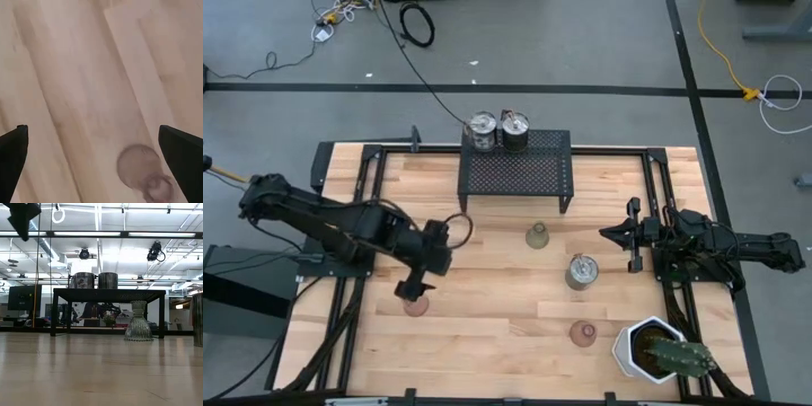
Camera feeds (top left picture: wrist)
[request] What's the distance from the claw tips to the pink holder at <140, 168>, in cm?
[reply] 21.7
